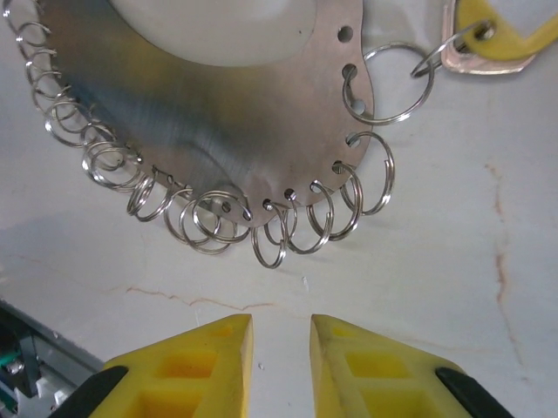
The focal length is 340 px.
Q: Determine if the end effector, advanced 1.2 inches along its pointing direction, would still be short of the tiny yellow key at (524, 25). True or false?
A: false
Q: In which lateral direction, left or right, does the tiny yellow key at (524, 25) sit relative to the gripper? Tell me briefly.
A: right
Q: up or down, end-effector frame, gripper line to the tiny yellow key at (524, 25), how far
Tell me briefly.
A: Approximately 3 inches up.
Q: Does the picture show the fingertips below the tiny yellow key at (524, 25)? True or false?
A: True.
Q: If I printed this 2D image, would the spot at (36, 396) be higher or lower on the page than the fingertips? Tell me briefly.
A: In the 2D image, the spot at (36, 396) appears lower than the fingertips.
